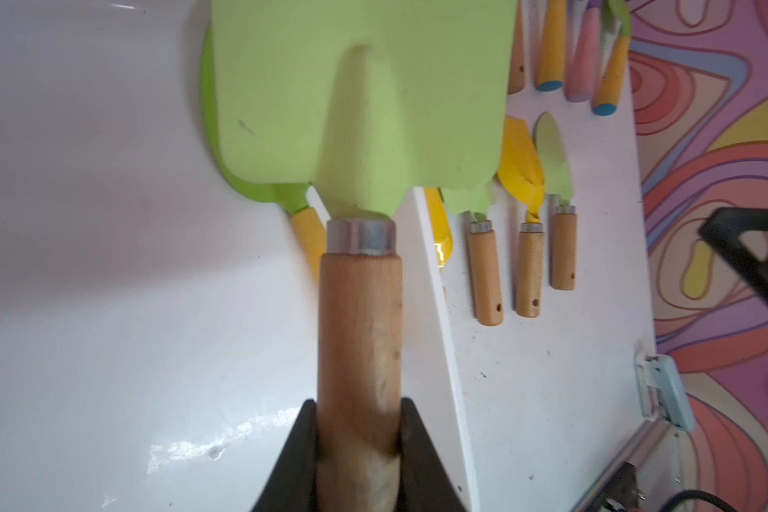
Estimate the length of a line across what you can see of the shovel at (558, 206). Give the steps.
Physical size ≈ 19.2 cm
Edge pixels: (548, 113), (567, 289)
Size in pixels = √((567 − 548)² + (289 − 113)²) = 177 px
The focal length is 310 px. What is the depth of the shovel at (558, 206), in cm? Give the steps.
Distance = focal length × physical size ÷ size in pixels = 310 × 19.2 ÷ 177 = 33.6 cm
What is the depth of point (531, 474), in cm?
32.3
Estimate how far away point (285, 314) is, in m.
0.188
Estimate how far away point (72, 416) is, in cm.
13.8
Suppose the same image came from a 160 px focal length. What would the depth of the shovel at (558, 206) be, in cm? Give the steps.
Distance = focal length × physical size ÷ size in pixels = 160 × 19.2 ÷ 177 = 17.4 cm
